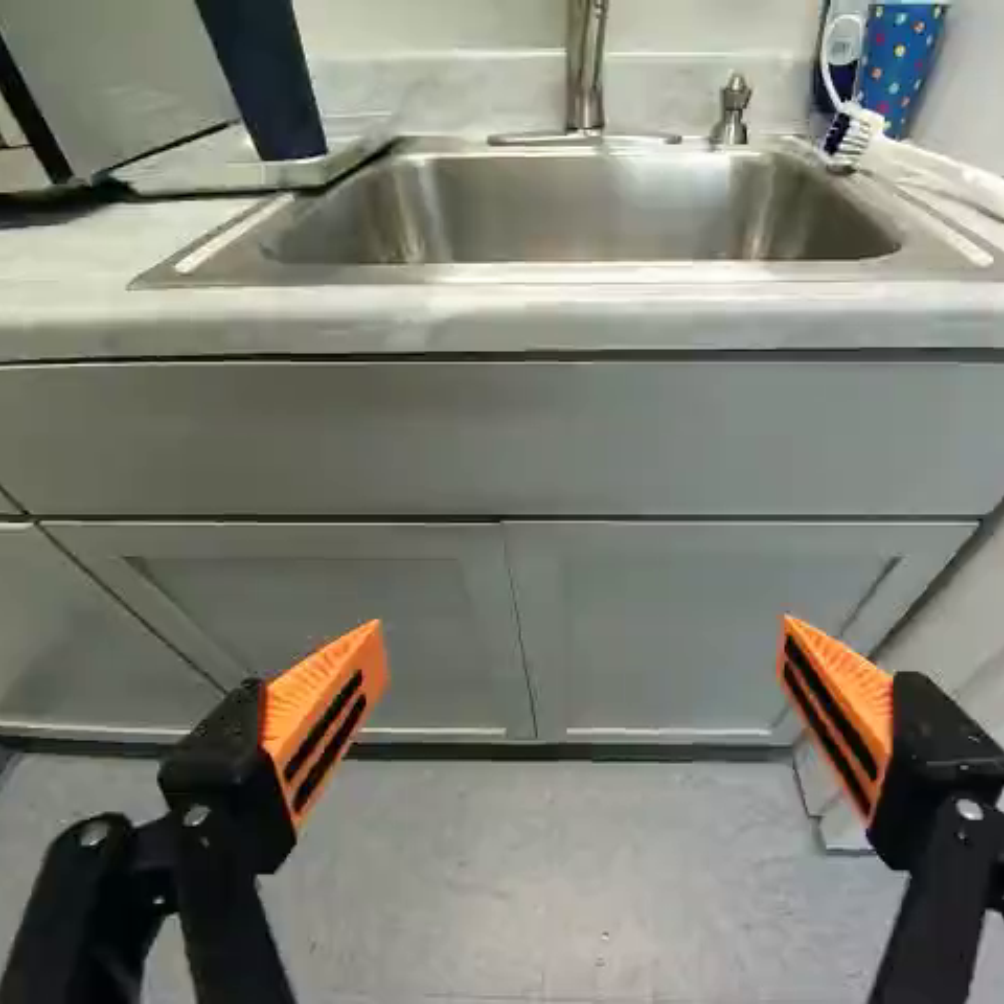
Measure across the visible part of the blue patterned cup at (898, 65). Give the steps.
Real span ≈ 8.4 cm
Edges: (862, 57), (930, 72)
Span in pixels = √((930 - 862)² + (72 - 57)²) = 70 px
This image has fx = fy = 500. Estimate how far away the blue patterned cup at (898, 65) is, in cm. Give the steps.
Depth = focal length · real span / span in pixels = 500 · 8.4 / 70 = 60.0 cm
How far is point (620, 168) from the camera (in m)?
0.657
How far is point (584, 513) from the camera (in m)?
0.458
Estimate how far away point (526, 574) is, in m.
0.526
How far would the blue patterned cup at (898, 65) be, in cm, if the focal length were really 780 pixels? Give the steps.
Depth = focal length · real span / span in pixels = 780 · 8.4 / 70 = 93.6 cm
